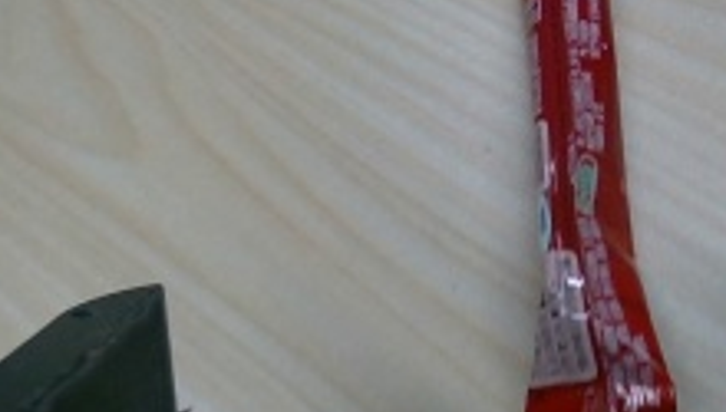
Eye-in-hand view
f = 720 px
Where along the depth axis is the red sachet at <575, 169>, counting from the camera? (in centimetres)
15.4
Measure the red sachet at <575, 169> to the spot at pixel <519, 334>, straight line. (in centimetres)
3.8
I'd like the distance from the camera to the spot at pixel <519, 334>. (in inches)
5.7
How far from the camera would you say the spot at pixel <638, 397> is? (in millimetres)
128
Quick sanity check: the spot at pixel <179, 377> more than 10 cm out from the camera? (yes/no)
Yes.
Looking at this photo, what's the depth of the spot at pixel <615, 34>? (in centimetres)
17.2
